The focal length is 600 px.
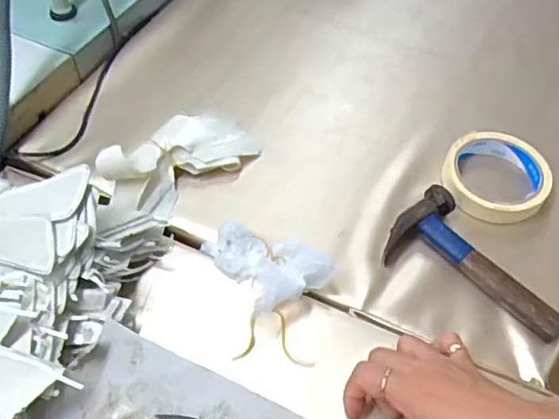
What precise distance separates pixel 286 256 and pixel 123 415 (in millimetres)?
178

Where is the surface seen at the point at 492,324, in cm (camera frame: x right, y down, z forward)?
(17.5, 9.5, 48.9)

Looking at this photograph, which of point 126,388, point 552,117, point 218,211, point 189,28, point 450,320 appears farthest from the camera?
point 189,28

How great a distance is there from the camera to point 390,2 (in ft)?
2.39

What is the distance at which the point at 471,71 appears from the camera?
673mm

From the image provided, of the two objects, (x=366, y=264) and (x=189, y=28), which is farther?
(x=189, y=28)

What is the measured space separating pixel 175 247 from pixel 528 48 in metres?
0.48

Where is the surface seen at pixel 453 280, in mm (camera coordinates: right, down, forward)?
(150, 61, 514)

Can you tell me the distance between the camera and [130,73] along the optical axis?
655mm

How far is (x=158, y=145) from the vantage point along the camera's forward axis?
1.823 ft

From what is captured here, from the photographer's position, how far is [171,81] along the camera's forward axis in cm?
64.9

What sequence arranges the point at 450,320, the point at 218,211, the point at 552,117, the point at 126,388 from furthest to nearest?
the point at 552,117, the point at 218,211, the point at 450,320, the point at 126,388

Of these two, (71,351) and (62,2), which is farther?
(62,2)

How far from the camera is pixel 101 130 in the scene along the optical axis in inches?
23.66

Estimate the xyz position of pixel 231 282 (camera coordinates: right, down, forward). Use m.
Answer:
(-0.041, 0.062, 0.512)

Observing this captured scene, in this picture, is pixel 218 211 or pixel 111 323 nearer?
pixel 111 323

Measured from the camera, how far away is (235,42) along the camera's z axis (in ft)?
2.28

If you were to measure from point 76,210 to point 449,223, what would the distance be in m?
0.33

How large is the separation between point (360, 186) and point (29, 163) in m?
0.32

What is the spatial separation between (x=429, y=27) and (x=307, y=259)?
1.190 ft

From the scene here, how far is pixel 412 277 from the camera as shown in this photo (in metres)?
0.52

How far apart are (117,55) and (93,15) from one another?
49mm

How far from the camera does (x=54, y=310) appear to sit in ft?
1.43
